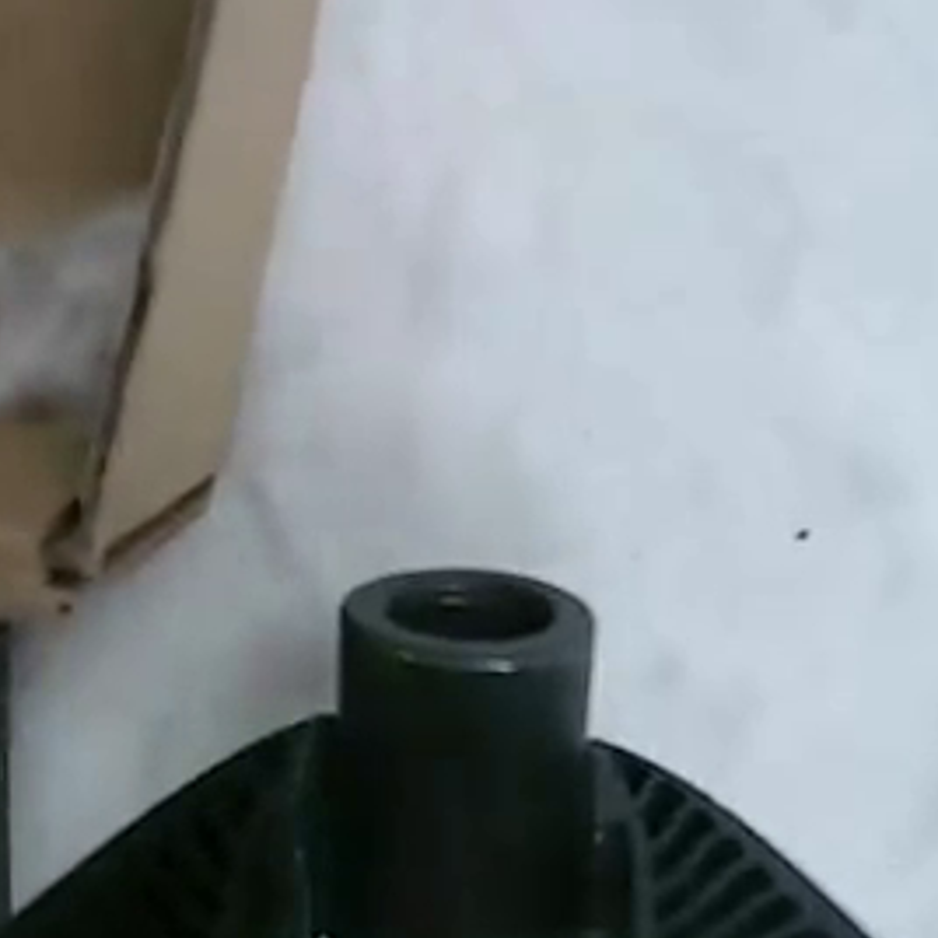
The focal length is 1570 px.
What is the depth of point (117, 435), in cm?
9.0
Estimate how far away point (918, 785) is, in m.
0.131
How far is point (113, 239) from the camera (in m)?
0.122
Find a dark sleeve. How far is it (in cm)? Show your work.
Pixel: (463, 743)
Opposite edges: (334, 816), (594, 848)
Apparent span = √((594 − 334)² + (848 − 816)²) = 262 px
True span ≈ 1.9 cm
Depth = focal length × true span / apparent span = 1570 × 1.9 / 262 = 11.4 cm
